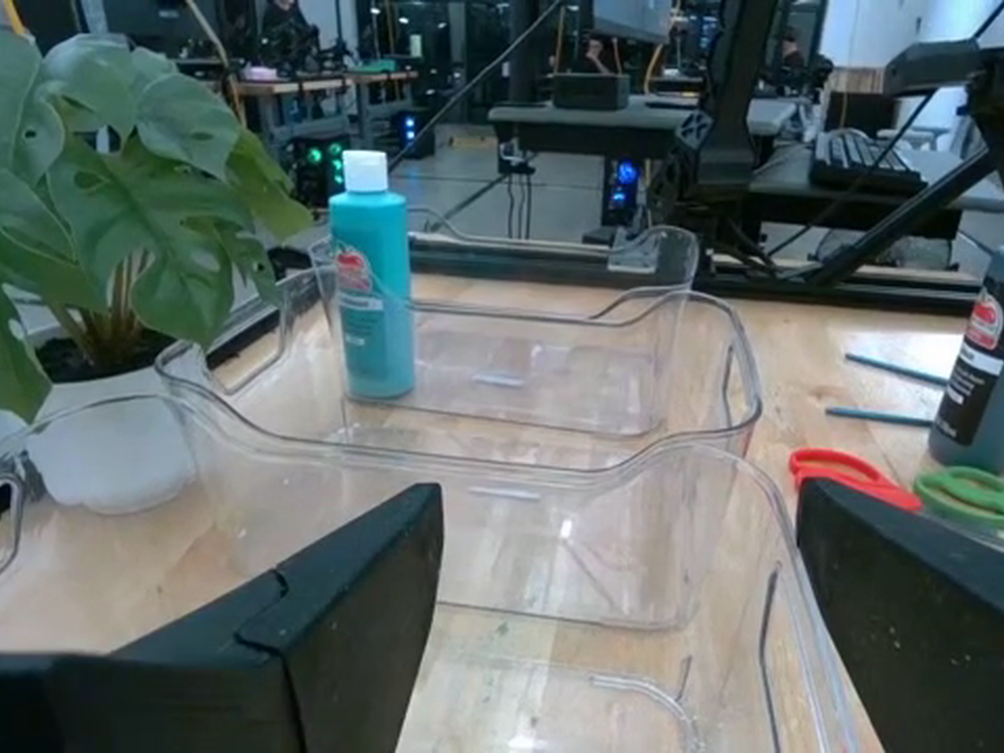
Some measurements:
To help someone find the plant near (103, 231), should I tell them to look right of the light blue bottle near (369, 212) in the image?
No.
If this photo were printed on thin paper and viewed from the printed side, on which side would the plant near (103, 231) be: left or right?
Left.
